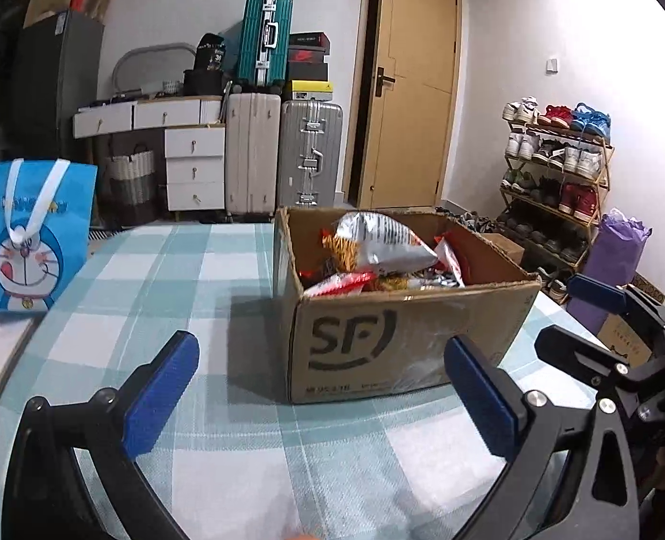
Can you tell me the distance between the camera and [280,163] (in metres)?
2.068

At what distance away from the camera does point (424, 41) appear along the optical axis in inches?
93.56

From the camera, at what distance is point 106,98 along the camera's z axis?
1.658 metres

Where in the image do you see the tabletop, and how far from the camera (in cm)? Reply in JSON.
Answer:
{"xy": [148, 284], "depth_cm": 40.9}

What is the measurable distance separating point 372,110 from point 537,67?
1754mm

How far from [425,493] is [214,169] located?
218.6cm

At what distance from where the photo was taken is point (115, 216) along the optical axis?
1.859m

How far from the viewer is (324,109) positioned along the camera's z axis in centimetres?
194.9

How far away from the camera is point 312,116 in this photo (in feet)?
6.421

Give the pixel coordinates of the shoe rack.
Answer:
[557,174]

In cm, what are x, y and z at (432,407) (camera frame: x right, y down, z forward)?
(10.8, 14.9, 28.3)

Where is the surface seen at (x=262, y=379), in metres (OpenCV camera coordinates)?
(-0.074, 0.119, 0.295)

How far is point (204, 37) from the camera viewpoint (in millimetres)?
1655

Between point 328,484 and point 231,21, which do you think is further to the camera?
point 231,21

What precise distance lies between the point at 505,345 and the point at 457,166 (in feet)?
11.164

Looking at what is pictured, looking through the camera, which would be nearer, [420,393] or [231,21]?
[420,393]

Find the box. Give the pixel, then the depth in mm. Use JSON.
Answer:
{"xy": [405, 332], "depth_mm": 235}

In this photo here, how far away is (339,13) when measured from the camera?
6.881 feet

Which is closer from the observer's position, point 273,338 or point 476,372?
point 476,372

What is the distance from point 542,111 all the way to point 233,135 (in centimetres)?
246.6

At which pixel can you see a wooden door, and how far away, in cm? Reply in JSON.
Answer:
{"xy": [408, 89], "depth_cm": 259.2}
